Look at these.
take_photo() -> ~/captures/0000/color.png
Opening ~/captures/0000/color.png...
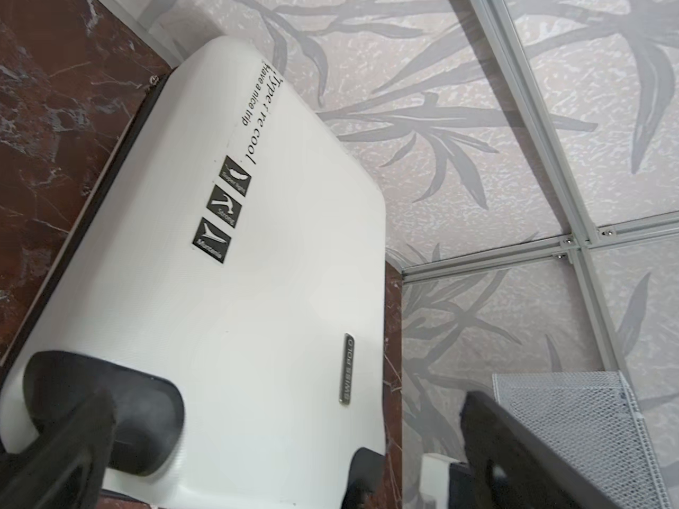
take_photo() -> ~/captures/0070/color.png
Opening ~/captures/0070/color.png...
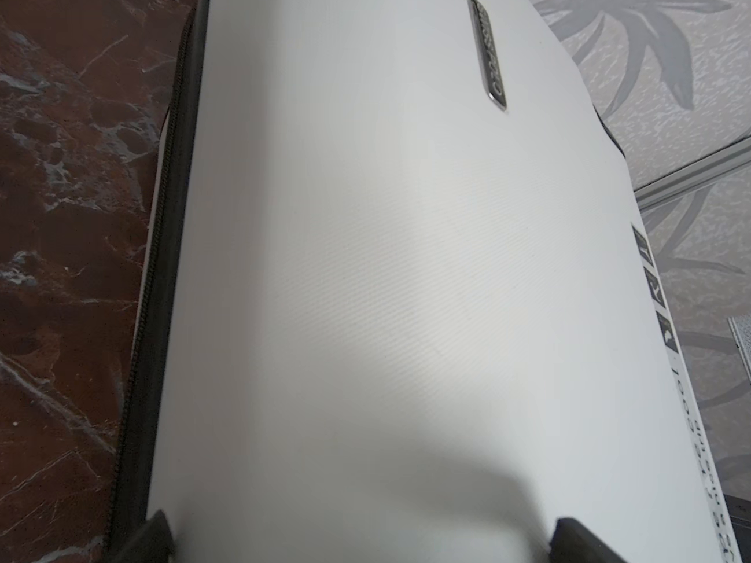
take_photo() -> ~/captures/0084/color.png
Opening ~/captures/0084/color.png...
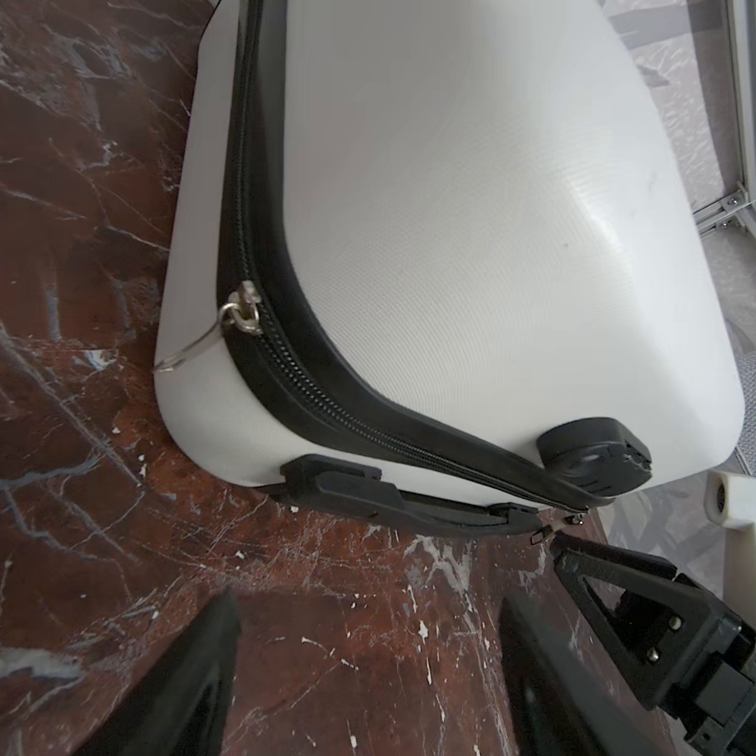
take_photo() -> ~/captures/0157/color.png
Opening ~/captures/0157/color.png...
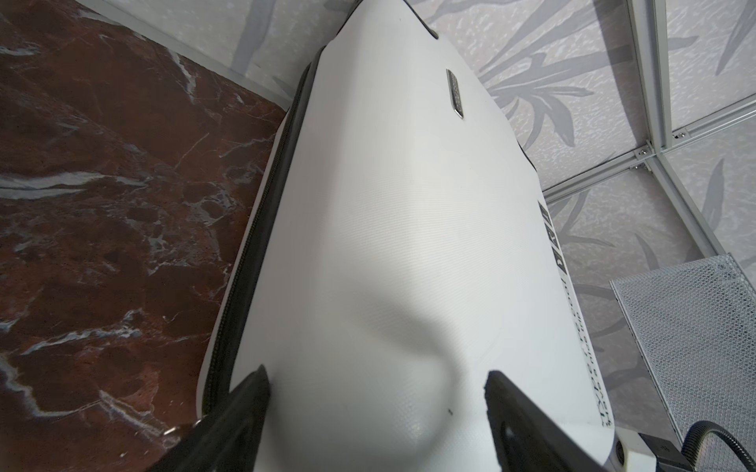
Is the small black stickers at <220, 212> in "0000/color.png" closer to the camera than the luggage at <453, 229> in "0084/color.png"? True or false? false
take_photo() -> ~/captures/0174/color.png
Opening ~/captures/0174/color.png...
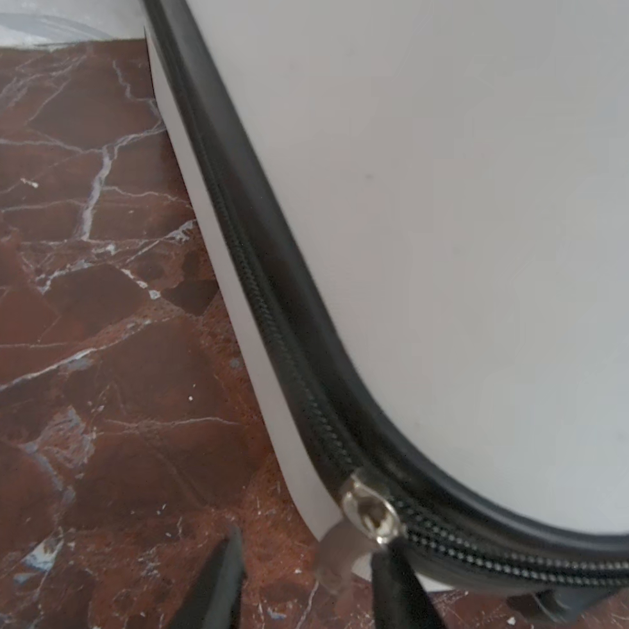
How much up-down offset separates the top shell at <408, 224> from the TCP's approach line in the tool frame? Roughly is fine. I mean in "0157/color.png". up by 4 centimetres
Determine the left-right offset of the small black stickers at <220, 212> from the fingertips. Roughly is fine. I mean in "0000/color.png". left by 4 centimetres
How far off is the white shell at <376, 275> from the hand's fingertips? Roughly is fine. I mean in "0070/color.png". 6 centimetres
